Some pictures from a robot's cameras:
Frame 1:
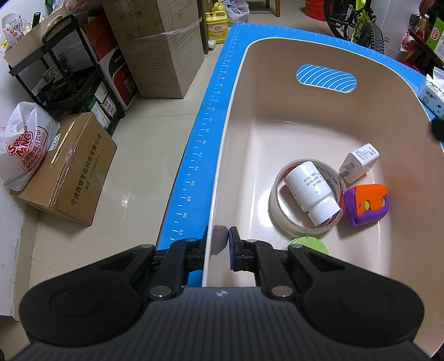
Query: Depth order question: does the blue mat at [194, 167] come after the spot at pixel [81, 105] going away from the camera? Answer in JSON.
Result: {"result": false}
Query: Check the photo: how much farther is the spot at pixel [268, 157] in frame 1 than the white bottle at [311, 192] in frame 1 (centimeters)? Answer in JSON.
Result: {"result_cm": 6.0}
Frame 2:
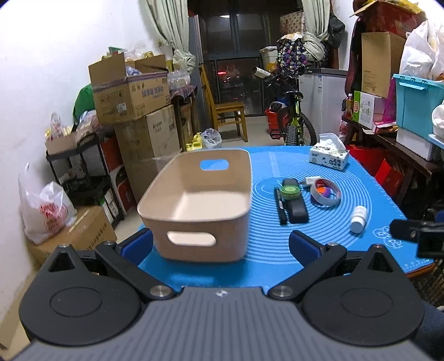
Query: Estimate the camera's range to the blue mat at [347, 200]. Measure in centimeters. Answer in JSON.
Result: {"result_cm": 48.7}
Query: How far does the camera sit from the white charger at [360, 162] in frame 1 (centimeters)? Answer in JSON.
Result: {"result_cm": 19.1}
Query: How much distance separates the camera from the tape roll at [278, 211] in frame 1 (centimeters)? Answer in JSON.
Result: {"result_cm": 19.9}
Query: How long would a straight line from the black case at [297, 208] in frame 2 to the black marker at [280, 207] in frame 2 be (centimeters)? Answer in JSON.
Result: {"result_cm": 4.1}
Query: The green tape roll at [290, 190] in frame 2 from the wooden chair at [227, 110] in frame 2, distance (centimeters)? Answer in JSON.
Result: {"result_cm": 187.9}
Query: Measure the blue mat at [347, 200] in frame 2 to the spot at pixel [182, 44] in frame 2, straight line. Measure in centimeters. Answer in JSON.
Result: {"result_cm": 206.7}
